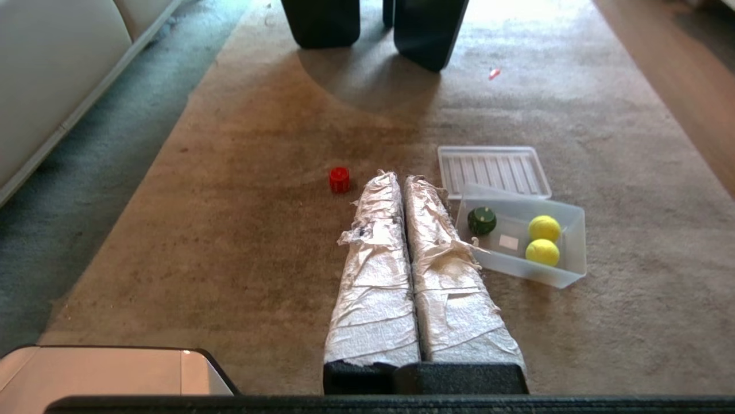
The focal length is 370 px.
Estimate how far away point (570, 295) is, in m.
0.77
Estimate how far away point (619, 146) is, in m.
1.05
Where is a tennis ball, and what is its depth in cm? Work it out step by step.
Location: (544, 229)
Endpoints: (529, 226), (560, 229)
Size in the image = sqrt((560 - 529)^2 + (229 - 226)^2) = 31 px
Physical size ≈ 6.5 cm
Distance from the camera = focal length * physical size / size in the image = 370 * 6.5 / 31 = 77.6 cm
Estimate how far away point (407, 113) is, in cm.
113.1
